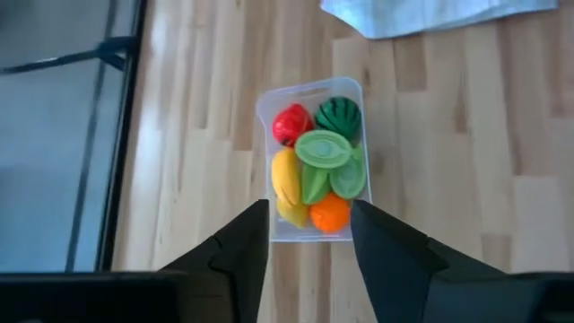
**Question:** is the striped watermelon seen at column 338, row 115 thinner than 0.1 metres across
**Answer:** Yes

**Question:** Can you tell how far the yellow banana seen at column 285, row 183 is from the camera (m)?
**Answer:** 0.381 metres

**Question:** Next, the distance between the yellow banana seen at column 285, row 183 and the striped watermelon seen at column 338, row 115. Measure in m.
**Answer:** 0.111 metres

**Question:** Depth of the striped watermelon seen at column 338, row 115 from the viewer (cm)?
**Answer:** 37.1 centimetres

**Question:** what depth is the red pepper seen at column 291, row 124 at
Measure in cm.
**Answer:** 40.3 centimetres

